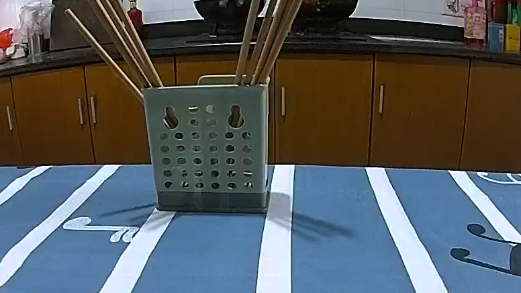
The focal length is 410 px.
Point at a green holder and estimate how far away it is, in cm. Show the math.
Position in the image: (207, 131)
Edges: (149, 143), (268, 143)
Size in pixels = 268 - 149 = 119 px
Real size: about 13.0 cm
Distance = focal length * real size / size in pixels = 410 * 13.0 / 119 = 44.8 cm
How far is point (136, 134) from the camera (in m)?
1.58
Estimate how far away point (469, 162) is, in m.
1.65
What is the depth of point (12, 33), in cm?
185.9
